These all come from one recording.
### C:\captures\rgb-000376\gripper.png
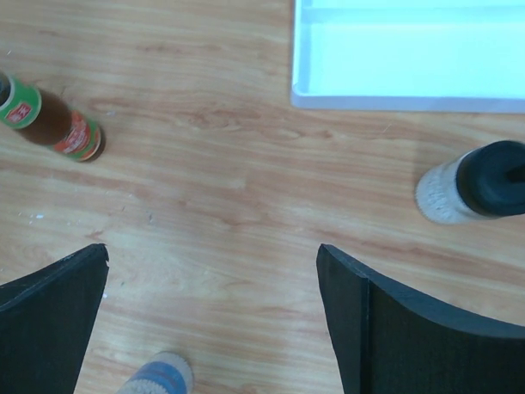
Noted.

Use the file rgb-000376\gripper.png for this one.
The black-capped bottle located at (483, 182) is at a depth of 30 centimeters.
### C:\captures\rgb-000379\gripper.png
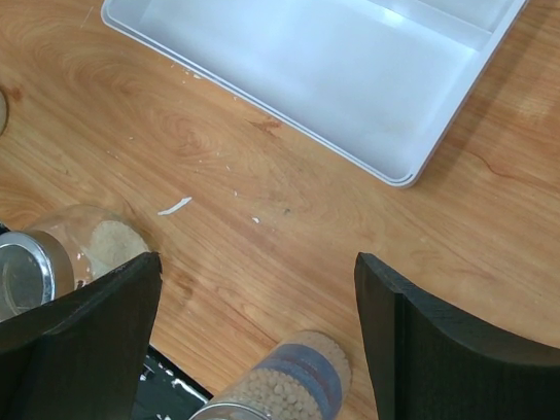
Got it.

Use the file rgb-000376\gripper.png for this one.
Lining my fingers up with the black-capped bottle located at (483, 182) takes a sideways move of 21 centimeters right.
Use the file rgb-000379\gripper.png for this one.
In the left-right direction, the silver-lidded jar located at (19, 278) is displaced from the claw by 16 centimeters left.
